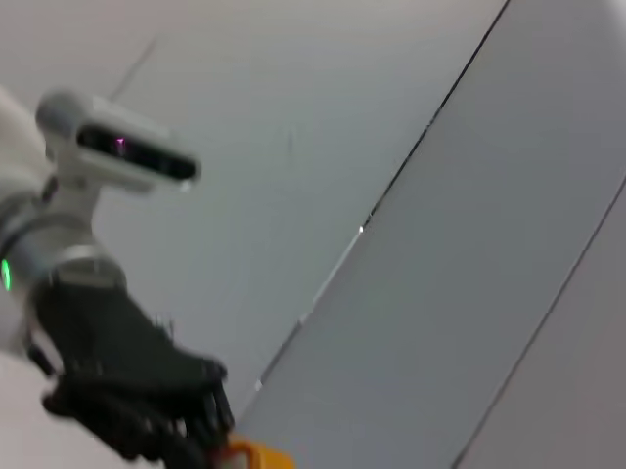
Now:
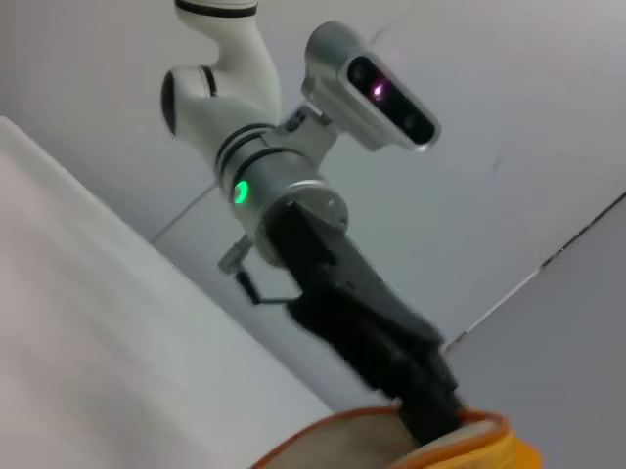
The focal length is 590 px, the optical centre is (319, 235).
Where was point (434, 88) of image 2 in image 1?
[214, 106]
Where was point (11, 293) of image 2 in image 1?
out of view
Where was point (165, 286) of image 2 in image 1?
out of view
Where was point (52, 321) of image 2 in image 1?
out of view
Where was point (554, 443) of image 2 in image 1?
[401, 399]
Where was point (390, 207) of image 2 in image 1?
[206, 228]
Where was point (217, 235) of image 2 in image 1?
hidden
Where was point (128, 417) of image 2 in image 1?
out of view
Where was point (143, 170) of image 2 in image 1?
out of view
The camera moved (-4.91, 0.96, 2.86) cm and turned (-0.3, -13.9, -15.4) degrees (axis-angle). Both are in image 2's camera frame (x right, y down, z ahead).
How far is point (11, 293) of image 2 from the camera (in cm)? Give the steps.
In image 1: out of view, so can't triangulate
Depth by eye ~ 44.4 cm
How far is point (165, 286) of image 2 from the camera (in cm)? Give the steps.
In image 1: out of view, so can't triangulate
Depth by eye ~ 73.7 cm
